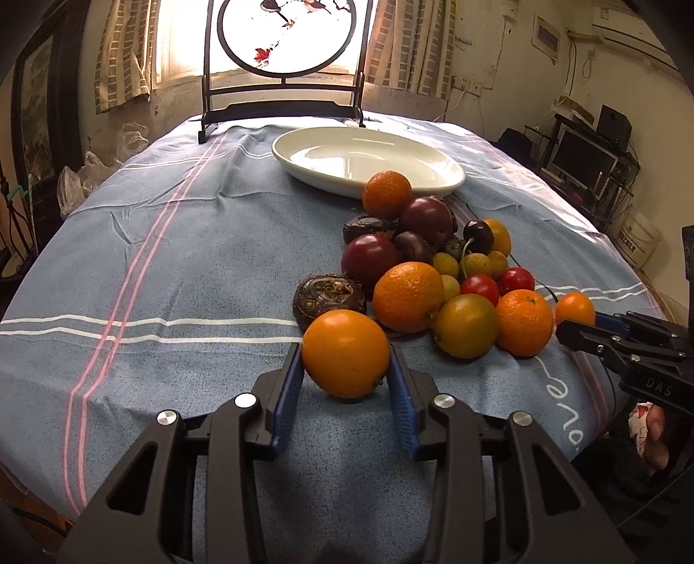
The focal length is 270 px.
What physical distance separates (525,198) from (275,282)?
465 mm

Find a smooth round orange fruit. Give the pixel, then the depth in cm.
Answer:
[346, 360], 9.9 cm

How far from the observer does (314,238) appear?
0.217 metres

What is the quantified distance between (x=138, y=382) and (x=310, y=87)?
0.609 metres

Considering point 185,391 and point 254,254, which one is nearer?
point 185,391

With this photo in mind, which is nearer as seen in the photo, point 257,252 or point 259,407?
point 259,407

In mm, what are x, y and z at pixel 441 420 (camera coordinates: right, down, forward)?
(29, 40, 68)

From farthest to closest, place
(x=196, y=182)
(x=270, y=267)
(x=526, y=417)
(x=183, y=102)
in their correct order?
1. (x=183, y=102)
2. (x=196, y=182)
3. (x=270, y=267)
4. (x=526, y=417)

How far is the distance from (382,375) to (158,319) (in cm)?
14.1

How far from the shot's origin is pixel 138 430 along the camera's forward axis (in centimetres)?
8.1

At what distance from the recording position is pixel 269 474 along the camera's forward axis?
8.0cm

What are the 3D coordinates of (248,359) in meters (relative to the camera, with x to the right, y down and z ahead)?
(-0.051, 0.039, 0.132)

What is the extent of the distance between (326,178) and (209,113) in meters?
0.442

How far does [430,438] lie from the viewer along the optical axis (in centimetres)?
6.3

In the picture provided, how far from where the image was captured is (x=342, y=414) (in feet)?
0.341

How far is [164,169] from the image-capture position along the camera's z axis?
307 mm

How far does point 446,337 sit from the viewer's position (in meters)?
0.135

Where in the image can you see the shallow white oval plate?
(451,176)

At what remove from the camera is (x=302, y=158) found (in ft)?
1.096
